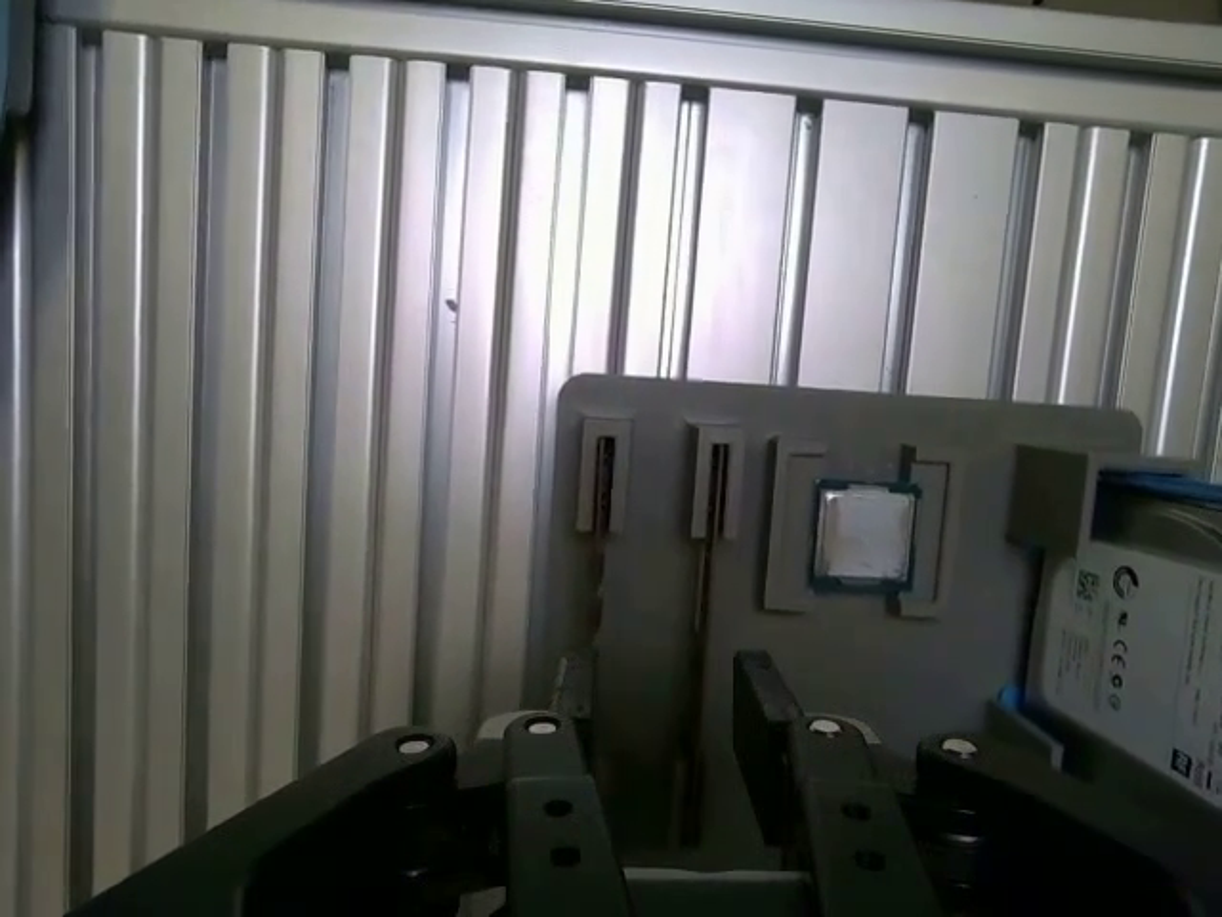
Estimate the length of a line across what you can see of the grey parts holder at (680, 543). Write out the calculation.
Real size ~ 17.3 cm
Opposite edges: (538, 612), (1024, 645)
Size in the image = sqrt((1024 - 538)**2 + (645 - 612)**2) = 487 px
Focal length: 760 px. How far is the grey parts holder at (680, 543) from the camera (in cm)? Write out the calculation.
Distance from the camera = focal length * real size / size in the image = 760 * 17.3 / 487 = 27.0 cm
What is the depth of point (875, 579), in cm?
25.4
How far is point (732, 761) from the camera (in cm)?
26.4
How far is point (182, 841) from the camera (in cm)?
26.8
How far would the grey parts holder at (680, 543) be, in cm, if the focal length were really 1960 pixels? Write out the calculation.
Distance from the camera = focal length * real size / size in the image = 1960 * 17.3 / 487 = 69.6 cm
